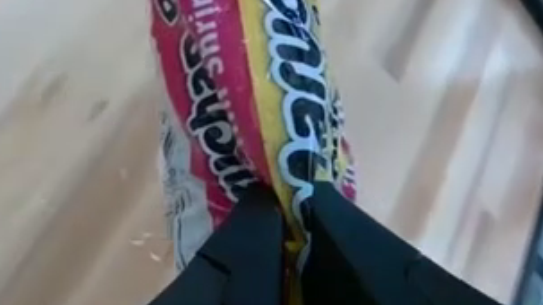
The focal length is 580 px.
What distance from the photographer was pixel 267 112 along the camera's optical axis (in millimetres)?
102

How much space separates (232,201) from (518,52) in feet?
1.946

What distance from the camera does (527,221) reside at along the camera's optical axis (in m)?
0.602

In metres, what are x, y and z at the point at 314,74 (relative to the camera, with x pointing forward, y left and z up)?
(0.108, -0.008, 0.015)

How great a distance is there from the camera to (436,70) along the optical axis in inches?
20.61

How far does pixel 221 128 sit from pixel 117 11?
0.809 ft

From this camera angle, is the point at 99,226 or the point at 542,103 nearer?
the point at 99,226

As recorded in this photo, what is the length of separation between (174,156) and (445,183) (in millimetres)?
436

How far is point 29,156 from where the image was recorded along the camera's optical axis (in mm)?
290

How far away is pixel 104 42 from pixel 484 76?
39.4 cm

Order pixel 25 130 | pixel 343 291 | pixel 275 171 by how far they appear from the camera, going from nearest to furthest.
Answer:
pixel 343 291, pixel 275 171, pixel 25 130

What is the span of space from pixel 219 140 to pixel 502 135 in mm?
537

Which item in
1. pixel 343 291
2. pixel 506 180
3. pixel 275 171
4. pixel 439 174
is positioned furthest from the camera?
pixel 506 180

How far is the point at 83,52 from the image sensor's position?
311mm

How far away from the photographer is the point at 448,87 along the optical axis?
534 millimetres

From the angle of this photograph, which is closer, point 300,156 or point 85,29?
point 300,156

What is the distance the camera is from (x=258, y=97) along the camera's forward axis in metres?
0.102

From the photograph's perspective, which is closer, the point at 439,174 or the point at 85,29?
the point at 85,29

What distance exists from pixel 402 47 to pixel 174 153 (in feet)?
1.338

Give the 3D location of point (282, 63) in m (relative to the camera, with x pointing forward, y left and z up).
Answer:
(0.105, -0.002, 0.016)

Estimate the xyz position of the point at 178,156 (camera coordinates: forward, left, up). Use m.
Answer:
(0.115, 0.019, -0.001)

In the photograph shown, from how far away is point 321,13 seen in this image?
0.433 metres

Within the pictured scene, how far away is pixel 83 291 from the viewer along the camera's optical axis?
0.997 ft
